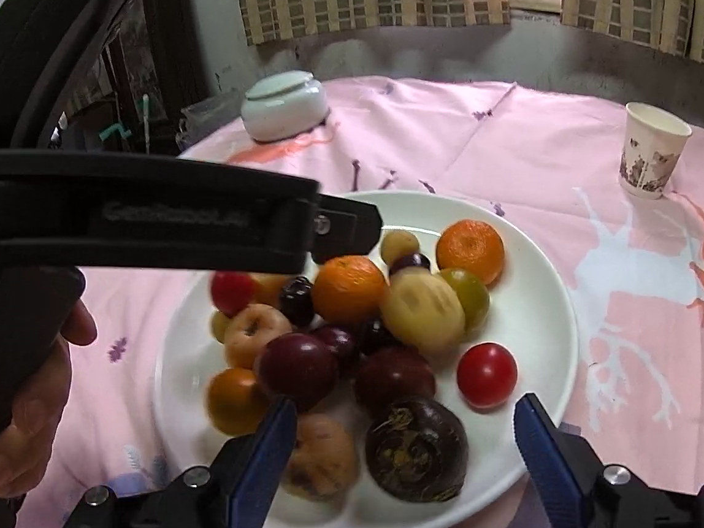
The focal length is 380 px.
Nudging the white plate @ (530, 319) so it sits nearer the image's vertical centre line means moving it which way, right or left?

left

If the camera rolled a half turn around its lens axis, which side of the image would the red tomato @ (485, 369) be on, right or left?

left

